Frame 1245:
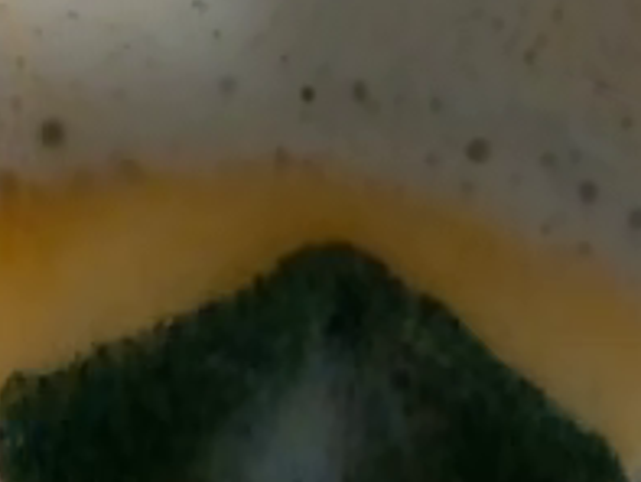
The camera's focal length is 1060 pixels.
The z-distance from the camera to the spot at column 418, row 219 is 3.4 inches.
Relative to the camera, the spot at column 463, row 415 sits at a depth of 3.5 inches.
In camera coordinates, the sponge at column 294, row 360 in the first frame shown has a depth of 3.4 inches.
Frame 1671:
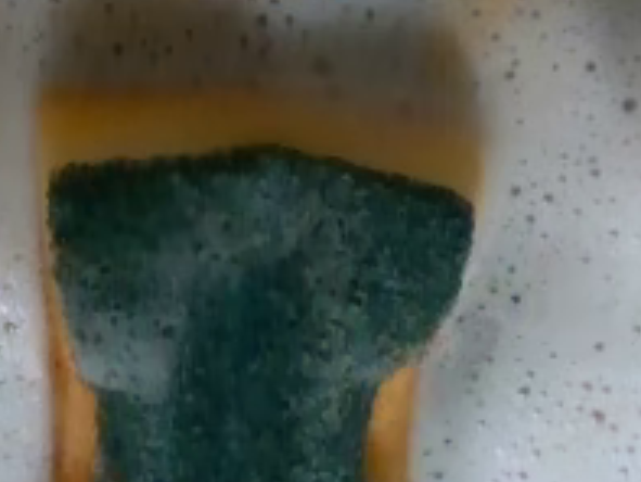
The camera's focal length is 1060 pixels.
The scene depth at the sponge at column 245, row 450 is 5.2 inches.
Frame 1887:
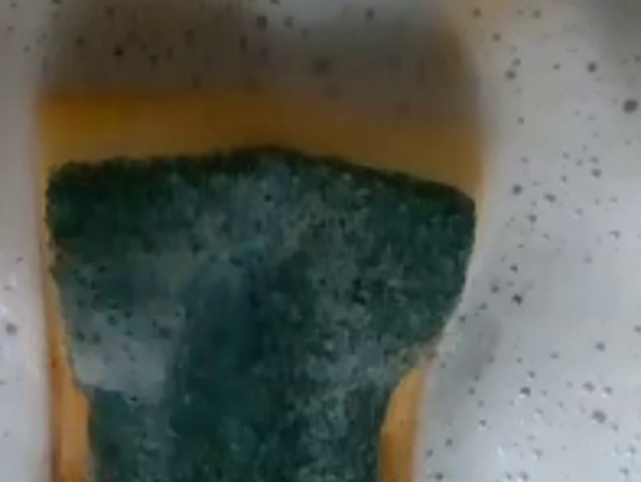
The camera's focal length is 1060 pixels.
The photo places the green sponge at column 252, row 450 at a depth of 5.2 inches.
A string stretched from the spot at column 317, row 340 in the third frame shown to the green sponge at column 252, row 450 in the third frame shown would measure 0.7 inches.
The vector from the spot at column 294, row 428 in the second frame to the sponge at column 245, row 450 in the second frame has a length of 0.3 inches.
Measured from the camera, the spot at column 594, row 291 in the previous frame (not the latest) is 6.0 inches away.
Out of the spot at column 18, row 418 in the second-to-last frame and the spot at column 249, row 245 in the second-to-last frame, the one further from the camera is the spot at column 18, row 418 in the second-to-last frame.
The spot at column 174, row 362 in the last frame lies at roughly 5.1 inches from the camera.
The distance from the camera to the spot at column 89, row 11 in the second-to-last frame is 5.2 inches.
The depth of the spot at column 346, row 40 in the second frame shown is 5.4 inches.
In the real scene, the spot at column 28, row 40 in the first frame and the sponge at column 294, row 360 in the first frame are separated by 1.3 inches, point to point.
